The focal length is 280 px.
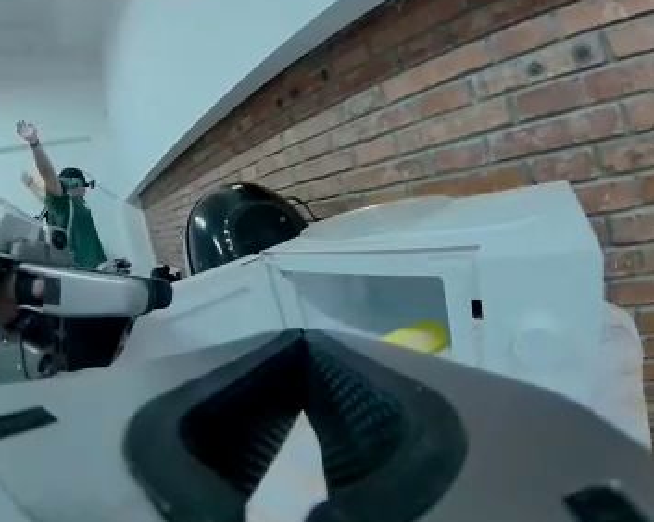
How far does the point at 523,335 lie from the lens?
0.700 ft

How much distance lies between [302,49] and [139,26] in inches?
48.07

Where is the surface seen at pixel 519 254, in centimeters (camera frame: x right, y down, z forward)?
(14.9, 0.1, 19.9)

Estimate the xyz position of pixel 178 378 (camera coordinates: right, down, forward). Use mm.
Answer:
(-41, 35, 74)

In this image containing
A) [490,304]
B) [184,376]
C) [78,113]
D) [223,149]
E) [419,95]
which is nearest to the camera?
[184,376]

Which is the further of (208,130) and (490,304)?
(208,130)

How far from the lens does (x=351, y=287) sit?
0.631 meters

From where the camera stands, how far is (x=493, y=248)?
22.1cm

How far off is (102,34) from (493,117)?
10.205 ft

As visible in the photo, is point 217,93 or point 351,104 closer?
point 351,104

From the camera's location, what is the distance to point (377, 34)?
46.4 centimetres

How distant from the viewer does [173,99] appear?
2.875 feet

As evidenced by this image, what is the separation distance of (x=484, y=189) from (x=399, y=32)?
1.191ft

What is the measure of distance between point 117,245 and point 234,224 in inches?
91.80

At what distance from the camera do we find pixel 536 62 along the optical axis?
1.068ft

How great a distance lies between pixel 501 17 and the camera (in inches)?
12.54

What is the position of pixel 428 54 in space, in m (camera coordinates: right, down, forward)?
(0.207, -0.385, 0.426)

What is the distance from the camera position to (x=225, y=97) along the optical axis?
0.679 m

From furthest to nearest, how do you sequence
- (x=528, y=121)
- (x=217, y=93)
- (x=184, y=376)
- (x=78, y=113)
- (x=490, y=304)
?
1. (x=78, y=113)
2. (x=217, y=93)
3. (x=528, y=121)
4. (x=490, y=304)
5. (x=184, y=376)

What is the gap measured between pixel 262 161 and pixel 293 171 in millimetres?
157

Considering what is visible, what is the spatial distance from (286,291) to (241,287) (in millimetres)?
81

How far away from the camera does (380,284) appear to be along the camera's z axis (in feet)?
2.129

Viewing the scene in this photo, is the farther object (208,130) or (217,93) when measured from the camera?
(208,130)
